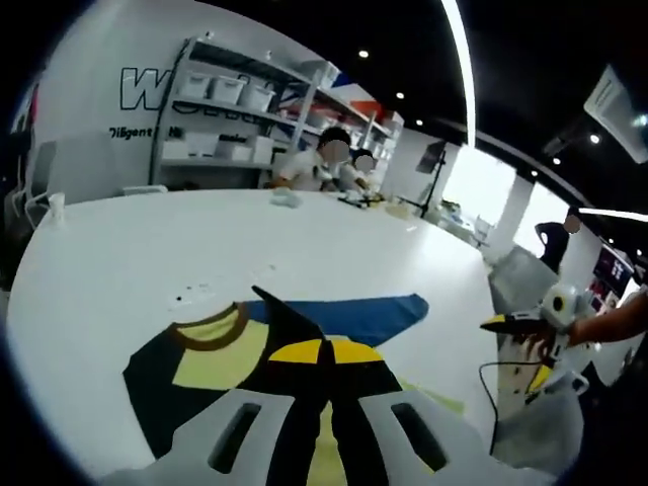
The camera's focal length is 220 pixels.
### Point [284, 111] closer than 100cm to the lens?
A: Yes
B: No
B: No

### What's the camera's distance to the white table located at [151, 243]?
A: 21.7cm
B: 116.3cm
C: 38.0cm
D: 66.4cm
C: 38.0cm

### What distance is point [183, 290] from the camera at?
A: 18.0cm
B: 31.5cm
B: 31.5cm

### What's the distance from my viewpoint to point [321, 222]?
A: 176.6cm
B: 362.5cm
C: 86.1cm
C: 86.1cm

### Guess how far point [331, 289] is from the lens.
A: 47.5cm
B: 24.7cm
A: 47.5cm

